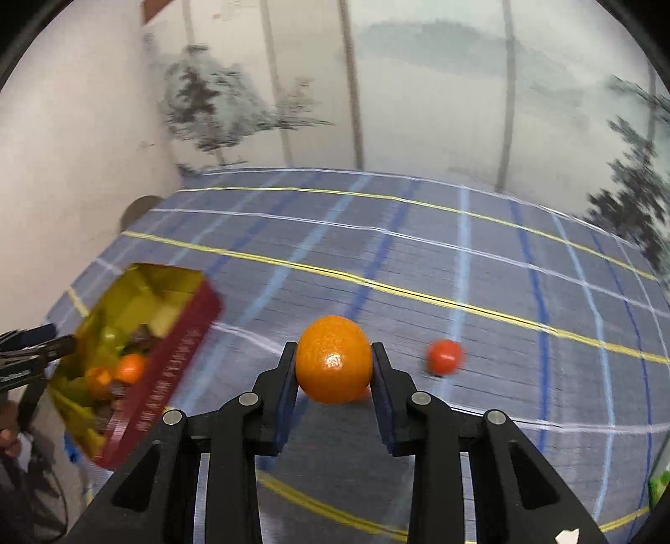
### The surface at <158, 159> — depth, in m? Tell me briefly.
The estimated depth of the surface at <158, 159> from the camera is 1.366 metres.

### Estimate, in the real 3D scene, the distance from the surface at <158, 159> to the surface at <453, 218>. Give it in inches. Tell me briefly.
The distance separating the surface at <158, 159> and the surface at <453, 218> is roughly 75.6 inches.

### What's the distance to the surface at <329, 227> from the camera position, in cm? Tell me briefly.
The surface at <329, 227> is at a depth of 37.3 centimetres.

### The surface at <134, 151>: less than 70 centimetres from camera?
no

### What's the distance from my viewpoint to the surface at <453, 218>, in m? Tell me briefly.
The depth of the surface at <453, 218> is 0.364 metres.

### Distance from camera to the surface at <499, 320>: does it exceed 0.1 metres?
yes

